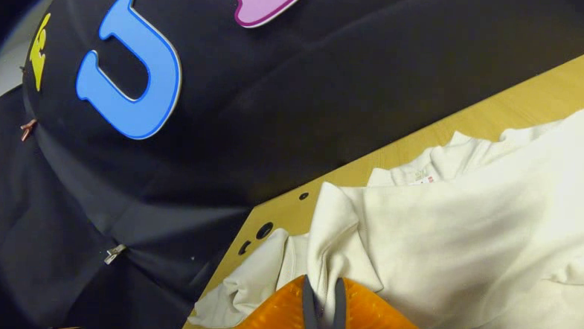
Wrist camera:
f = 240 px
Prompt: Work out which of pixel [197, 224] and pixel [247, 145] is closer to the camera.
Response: pixel [247, 145]

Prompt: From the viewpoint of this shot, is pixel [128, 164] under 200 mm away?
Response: no

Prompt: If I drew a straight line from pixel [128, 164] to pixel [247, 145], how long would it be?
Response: 357 mm

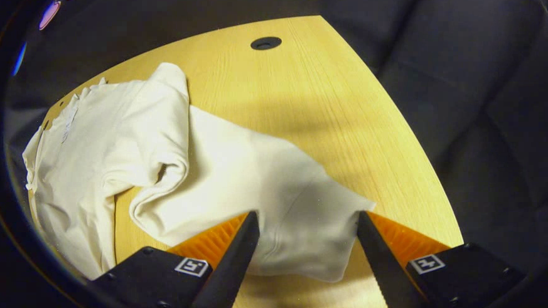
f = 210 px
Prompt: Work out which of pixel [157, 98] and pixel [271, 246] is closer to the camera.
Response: pixel [271, 246]

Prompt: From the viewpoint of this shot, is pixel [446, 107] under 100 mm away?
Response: no

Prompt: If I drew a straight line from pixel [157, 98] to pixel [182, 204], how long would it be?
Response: 142 mm

